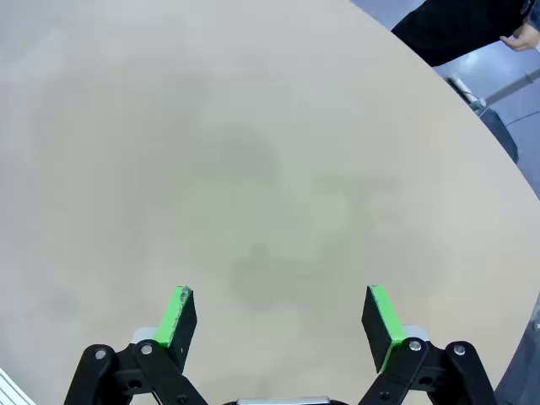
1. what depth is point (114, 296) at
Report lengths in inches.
9.2 inches
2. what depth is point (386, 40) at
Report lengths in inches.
12.3 inches
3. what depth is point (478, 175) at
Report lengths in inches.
12.3 inches
